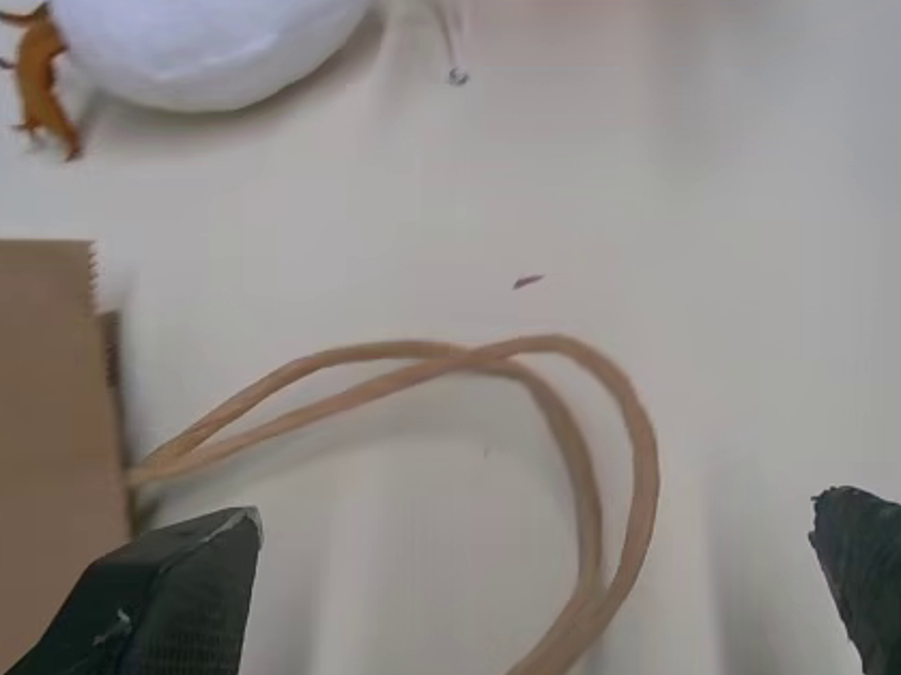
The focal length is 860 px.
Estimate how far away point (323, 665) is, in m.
0.15
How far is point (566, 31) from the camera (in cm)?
23.5
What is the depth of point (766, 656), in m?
0.14
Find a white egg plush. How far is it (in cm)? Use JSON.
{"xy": [175, 26], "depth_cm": 21.6}
